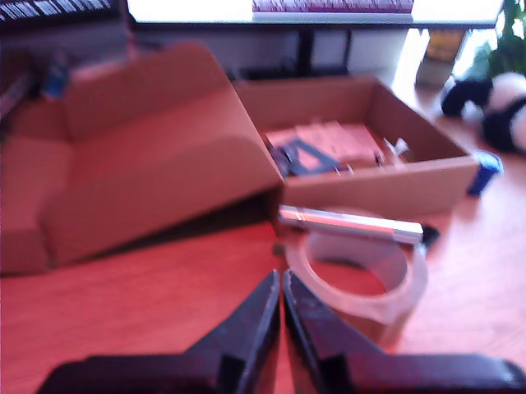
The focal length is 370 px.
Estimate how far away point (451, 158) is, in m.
0.39
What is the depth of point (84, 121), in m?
0.42
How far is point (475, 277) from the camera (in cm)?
33.8
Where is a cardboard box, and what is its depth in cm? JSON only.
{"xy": [428, 185], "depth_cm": 36.1}
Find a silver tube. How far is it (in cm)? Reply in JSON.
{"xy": [304, 217], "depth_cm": 28.4}
